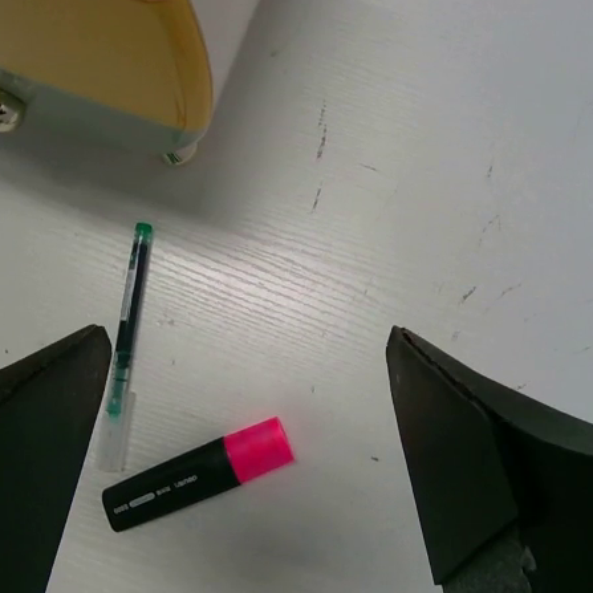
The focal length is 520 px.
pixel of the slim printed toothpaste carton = not in this picture
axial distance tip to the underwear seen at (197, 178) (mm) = not in the image
